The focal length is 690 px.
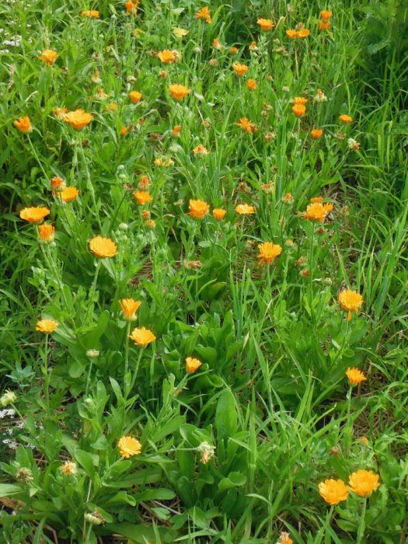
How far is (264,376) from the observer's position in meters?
2.02

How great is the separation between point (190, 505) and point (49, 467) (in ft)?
1.31

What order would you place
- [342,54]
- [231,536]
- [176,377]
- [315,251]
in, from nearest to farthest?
[231,536] → [176,377] → [315,251] → [342,54]

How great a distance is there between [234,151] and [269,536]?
1.77 meters

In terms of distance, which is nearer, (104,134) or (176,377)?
(176,377)

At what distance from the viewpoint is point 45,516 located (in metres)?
1.70

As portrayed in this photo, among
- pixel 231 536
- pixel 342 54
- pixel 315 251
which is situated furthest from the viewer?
pixel 342 54

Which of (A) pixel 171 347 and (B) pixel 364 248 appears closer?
(A) pixel 171 347

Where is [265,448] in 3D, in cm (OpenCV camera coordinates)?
(16, 47, 182)

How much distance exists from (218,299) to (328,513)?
0.85 meters

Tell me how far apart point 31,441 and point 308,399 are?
0.79 meters

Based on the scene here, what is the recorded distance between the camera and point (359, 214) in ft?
9.15

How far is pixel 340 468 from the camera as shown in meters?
1.79

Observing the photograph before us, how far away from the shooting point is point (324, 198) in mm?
2957

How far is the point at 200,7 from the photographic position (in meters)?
3.68

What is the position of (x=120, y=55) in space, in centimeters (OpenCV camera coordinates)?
(-41, -107, 344)

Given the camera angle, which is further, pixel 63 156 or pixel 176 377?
pixel 63 156

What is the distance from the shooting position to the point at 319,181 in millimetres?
2847

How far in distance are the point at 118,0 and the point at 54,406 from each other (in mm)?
2475

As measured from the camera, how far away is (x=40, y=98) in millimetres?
2684

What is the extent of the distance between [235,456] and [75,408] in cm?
51

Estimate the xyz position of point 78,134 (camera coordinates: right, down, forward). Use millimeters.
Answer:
(-422, -460, 2323)

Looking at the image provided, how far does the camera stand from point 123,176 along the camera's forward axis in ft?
7.34
